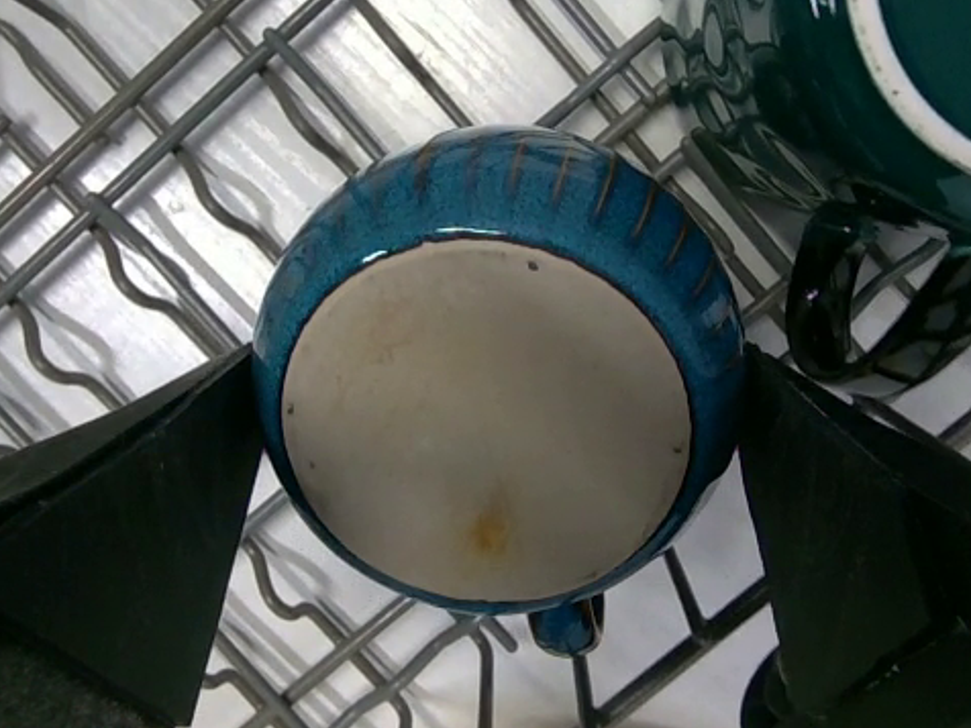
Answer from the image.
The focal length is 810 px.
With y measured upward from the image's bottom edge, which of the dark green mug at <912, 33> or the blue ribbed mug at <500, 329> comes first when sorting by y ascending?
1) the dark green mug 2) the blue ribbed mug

2

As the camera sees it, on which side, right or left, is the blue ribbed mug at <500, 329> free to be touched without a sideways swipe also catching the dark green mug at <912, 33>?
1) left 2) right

1

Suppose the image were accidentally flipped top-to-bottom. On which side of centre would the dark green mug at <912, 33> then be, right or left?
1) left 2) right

2

